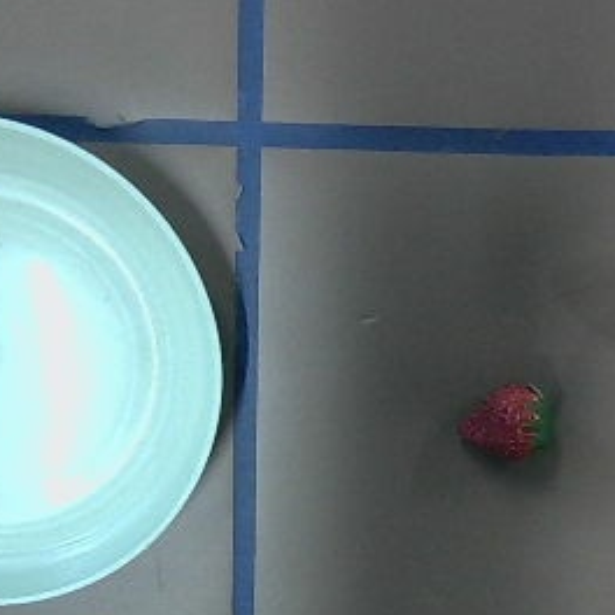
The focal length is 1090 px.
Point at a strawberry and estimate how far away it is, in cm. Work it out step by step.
Position in the image: (506, 425)
Opposite edges: (462, 421), (550, 421)
Size in pixels = 550 - 462 = 88 px
Physical size ≈ 3.6 cm
Depth = focal length × physical size / size in pixels = 1090 × 3.6 / 88 = 44.6 cm
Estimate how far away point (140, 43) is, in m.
0.417
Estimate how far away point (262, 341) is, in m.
0.447
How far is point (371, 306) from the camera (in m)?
0.443
